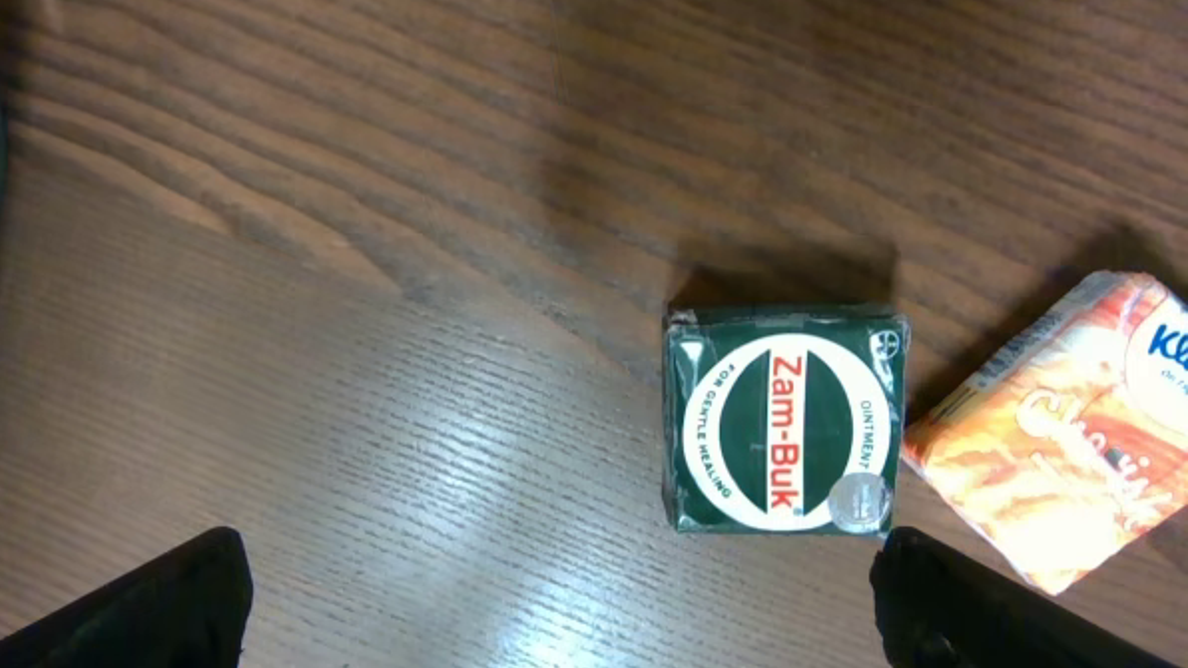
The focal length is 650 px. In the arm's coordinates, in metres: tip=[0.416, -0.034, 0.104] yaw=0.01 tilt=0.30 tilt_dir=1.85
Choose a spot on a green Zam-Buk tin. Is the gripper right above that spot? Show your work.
Green Zam-Buk tin: pixel (782, 375)
Going straight down, the gripper lands at: (582, 387)
Error right in the picture ≈ 0.054 m
Error up in the picture ≈ 0.010 m
Picture right, in the arm's axes = (cos(yaw), sin(yaw)) = (cos(0.01), sin(0.01)) = (1.000, 0.010)
Picture up, in the arm's axes = (-sin(yaw), cos(yaw)) = (-0.010, 1.000)
Move = error right * picture right + error up * picture up = 0.054 * (1.000, 0.010) + 0.010 * (-0.010, 1.000) = (0.054, 0.011) m
New position = tip + move = (0.416, -0.034) + (0.054, 0.011) = (0.470, -0.023) m
Distance to move = sqrt(0.054^2 + 0.011^2) = 0.055 m
Lined up (within 0.02 m)? 0.055 >= 0.02, so no
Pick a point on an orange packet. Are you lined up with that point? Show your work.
Orange packet: pixel (1049, 449)
Going straight down, the gripper lands at: (582, 387)
Error right in the picture ≈ 0.122 m
Error up in the picture ≈ -0.006 m
Picture right, in the arm's axes = (cos(yaw), sin(yaw)) = (cos(0.01), sin(0.01)) = (1.000, 0.010)
Picture up, in the arm's axes = (-sin(yaw), cos(yaw)) = (-0.010, 1.000)
Move = error right * picture right + error up * picture up = 0.122 * (1.000, 0.010) + (-0.006) * (-0.010, 1.000) = (0.122, -0.005) m
New position = tip + move = (0.416, -0.034) + (0.122, -0.005) = (0.538, -0.039) m
Distance to move = sqrt(0.122^2 + (-0.005)^2) = 0.122 m
Lined up (within 0.02 m)? 0.122 >= 0.02, so no
